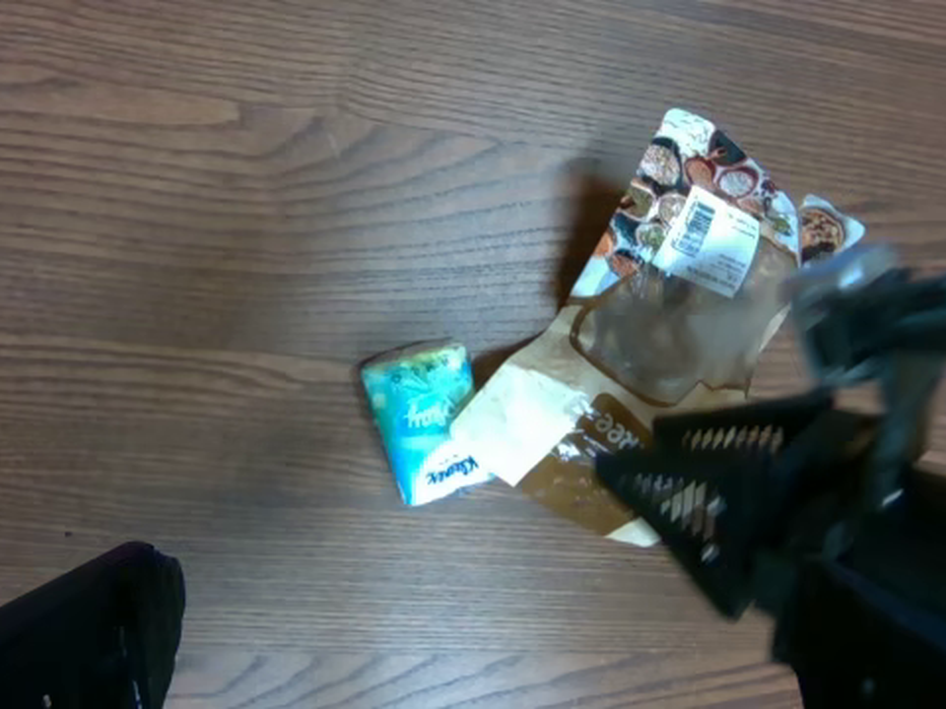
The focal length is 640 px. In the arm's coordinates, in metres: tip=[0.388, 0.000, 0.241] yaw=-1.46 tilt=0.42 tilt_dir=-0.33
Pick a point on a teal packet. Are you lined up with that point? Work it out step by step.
Teal packet: pixel (416, 377)
Where the gripper would land: (391, 393)
Gap right in the picture ~ 0.012 m
Gap up in the picture ~ 0.008 m
Picture right, in the arm's axes = (cos(yaw), sin(yaw)) = (cos(-1.46), sin(-1.46)) = (0.111, -0.994)
Picture up, in the arm's axes = (-sin(yaw), cos(yaw)) = (0.994, 0.111)
Move = gap right * picture right + gap up * picture up = 0.012 * (0.111, -0.994) + 0.008 * (0.994, 0.111) = (0.009, -0.011) m
Goal = tip + move = (0.388, 0.000) + (0.009, -0.011) = (0.397, -0.011) m
Length of the move = sqrt(0.009**2 + (-0.011)**2) = 0.014 m
Lined up (within 0.02 m)? 0.014 < 0.02, so yes
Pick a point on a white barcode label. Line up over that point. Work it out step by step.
White barcode label: pixel (704, 255)
Where the gripper would land: (391, 393)
Gap right in the picture ~ 0.141 m
Gap up in the picture ~ 0.067 m
Picture right, in the arm's axes = (cos(yaw), sin(yaw)) = (cos(-1.46), sin(-1.46)) = (0.111, -0.994)
Picture up, in the arm's axes = (-sin(yaw), cos(yaw)) = (0.994, 0.111)
Move = gap right * picture right + gap up * picture up = 0.141 * (0.111, -0.994) + 0.067 * (0.994, 0.111) = (0.082, -0.133) m
Goal = tip + move = (0.388, 0.000) + (0.082, -0.133) = (0.470, -0.133) m
Length of the move = sqrt(0.082**2 + (-0.133)**2) = 0.156 m
Lined up before the move (within 0.02 m)? 0.156 >= 0.02, so no
